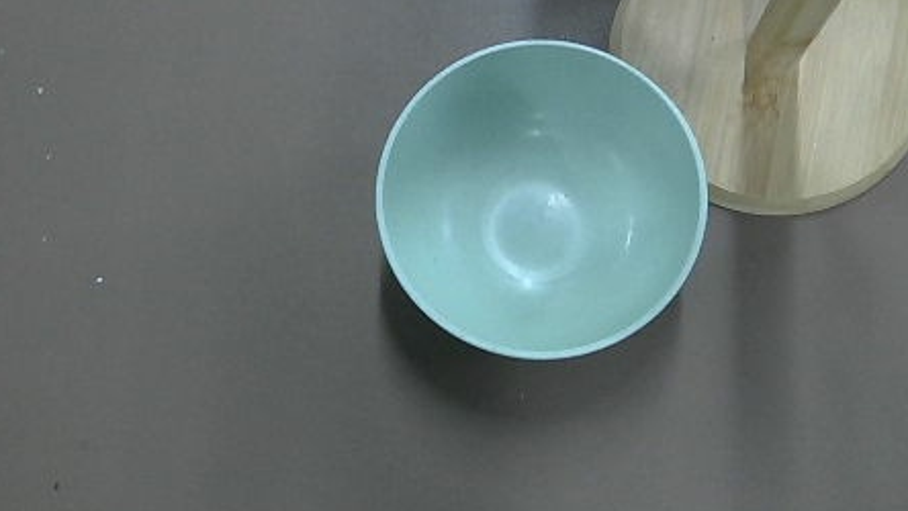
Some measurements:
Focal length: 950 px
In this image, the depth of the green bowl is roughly 17 inches.
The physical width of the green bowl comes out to 5 inches.
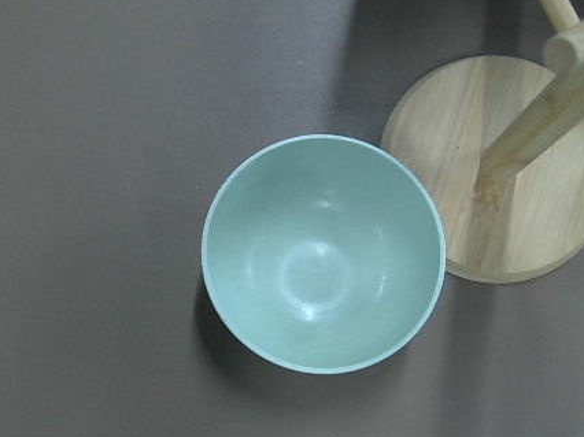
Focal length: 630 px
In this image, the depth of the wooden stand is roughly 16 inches.
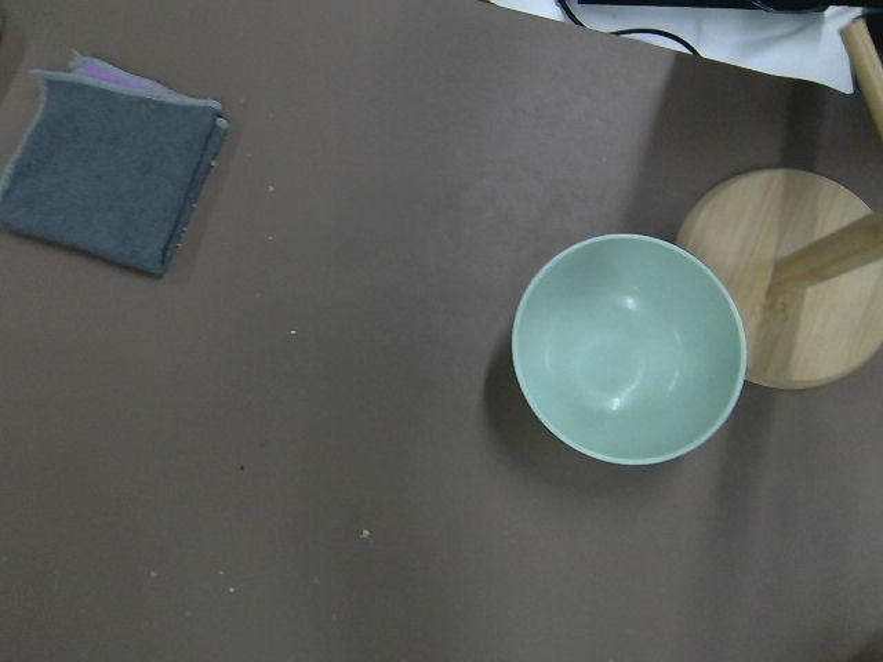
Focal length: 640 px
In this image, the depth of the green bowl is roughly 16 inches.
